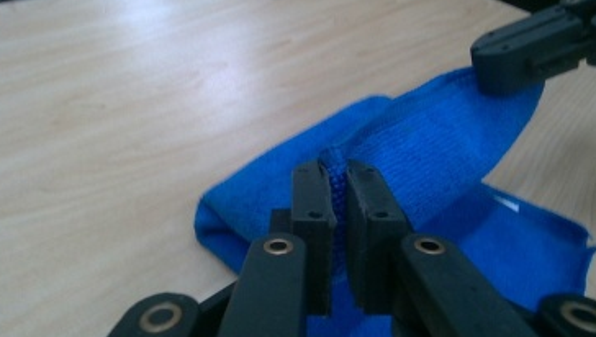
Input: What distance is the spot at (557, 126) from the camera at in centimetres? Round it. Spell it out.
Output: Twenty-nine centimetres.
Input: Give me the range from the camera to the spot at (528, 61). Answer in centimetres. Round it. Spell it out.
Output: Fifteen centimetres.
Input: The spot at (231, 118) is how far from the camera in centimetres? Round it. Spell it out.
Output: Twenty-five centimetres.
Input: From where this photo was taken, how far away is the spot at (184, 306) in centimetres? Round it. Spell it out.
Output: Six centimetres.
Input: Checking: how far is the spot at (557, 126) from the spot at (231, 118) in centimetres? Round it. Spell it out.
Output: Twenty-six centimetres.
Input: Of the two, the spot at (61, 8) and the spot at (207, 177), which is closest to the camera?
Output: The spot at (207, 177).
